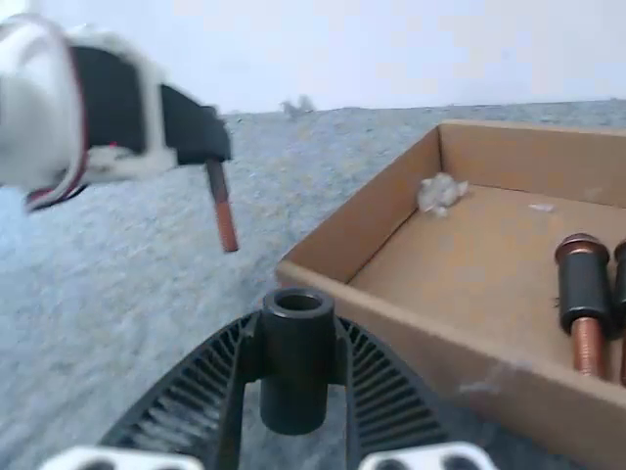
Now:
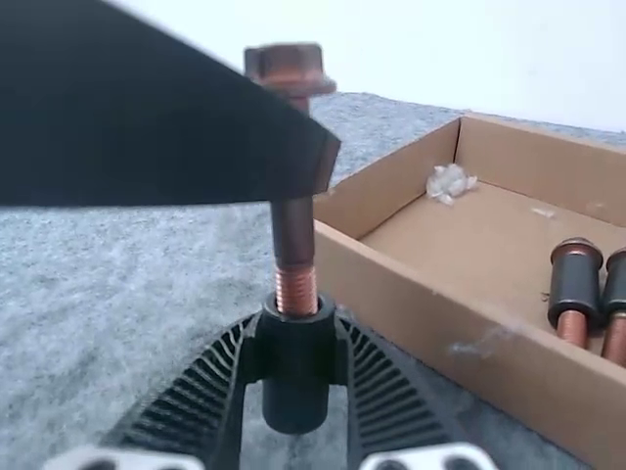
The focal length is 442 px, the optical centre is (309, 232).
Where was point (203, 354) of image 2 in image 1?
on the gripper
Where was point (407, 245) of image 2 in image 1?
[407, 268]
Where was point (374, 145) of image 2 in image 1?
[363, 163]
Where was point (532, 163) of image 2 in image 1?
[520, 159]
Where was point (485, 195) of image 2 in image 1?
[480, 198]
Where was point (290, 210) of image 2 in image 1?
moved
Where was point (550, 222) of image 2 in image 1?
[549, 217]
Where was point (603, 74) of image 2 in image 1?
[580, 47]
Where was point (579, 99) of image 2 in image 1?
[561, 75]
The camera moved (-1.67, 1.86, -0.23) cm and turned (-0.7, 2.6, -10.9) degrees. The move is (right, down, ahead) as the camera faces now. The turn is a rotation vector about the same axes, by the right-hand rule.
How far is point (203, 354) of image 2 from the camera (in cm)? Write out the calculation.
Match in image 1: it moves with the camera, so can't triangulate
Depth by eye ≈ 10.8 cm
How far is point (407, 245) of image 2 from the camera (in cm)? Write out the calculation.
Match in image 1: (407, 268)
Lens distortion: small
Corrected for the turn = (407, 268) rotated by (0.7, -2.6, 10.9) degrees = (378, 278)
Parallax in y = 278 - 245 = 33 px
Pixels from centre = 278 - 232 = 46 px
Depth = (focal length * move down - pixels from centre * move ahead) / parallax = (442 * 1.86 - 46 * (-0.23)) / 33 = (822.12 - (-10.58)) / 33 = 832.7 / 33 = 25.2 cm
